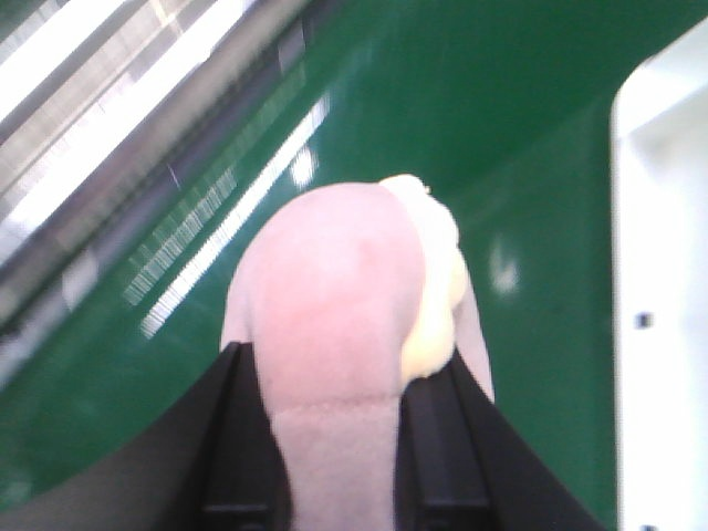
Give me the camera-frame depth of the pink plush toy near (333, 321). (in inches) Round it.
4 in.

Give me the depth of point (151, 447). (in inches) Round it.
3 in.

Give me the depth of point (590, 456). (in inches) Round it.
9 in.

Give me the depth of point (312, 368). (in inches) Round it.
4 in.

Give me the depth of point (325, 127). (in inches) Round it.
11 in.

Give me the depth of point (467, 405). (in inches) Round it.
4 in.

